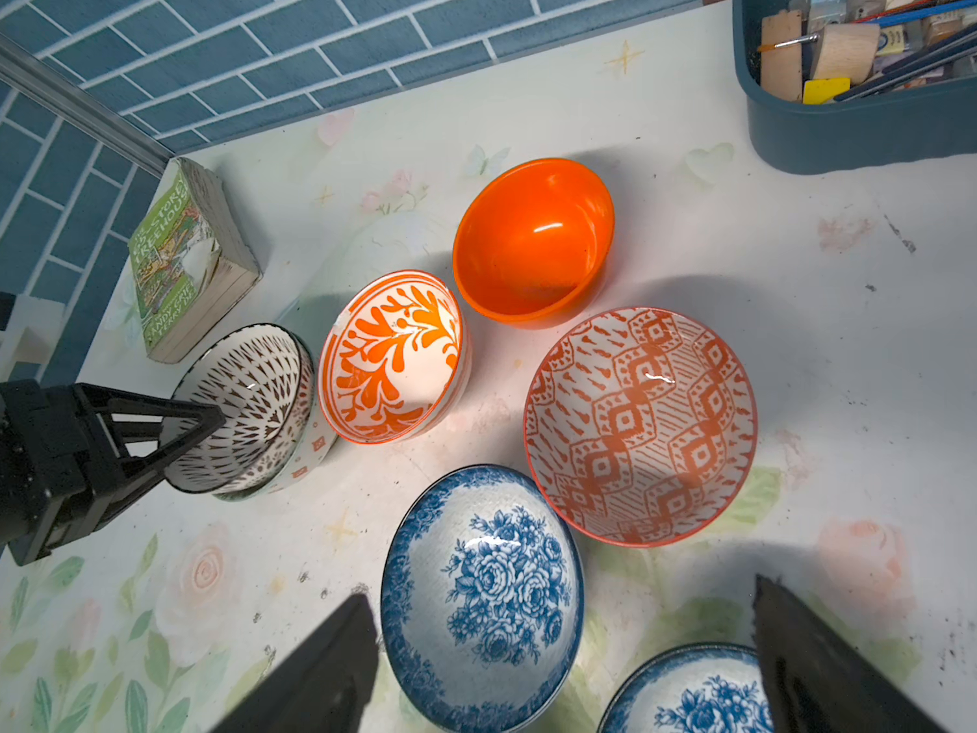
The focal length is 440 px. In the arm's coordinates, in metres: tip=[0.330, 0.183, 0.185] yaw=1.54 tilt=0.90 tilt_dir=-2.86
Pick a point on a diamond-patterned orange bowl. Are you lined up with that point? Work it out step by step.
Diamond-patterned orange bowl: at (640, 425)
Spot straight below the gripper: (667, 570)
Error right in the image ≈ -0.007 m
Error up in the image ≈ 0.076 m
Image right, in the arm's axes = (cos(yaw), sin(yaw)) = (cos(1.54), sin(1.54)) = (0.031, 1.000)
Image up, in the arm's axes = (-sin(yaw), cos(yaw)) = (-1.000, 0.031)
Move = error right × image right + error up × image up = -0.007 × (0.031, 1.000) + 0.076 × (-1.000, 0.031) = (-0.076, -0.005) m
New position = tip + move = (0.330, 0.183) + (-0.076, -0.005) = (0.254, 0.178) m
Length of the move = √((-0.076)² + (-0.005)²) = 0.076 m
Lined up (within 0.02 m)? 0.076 ≥ 0.02, so no
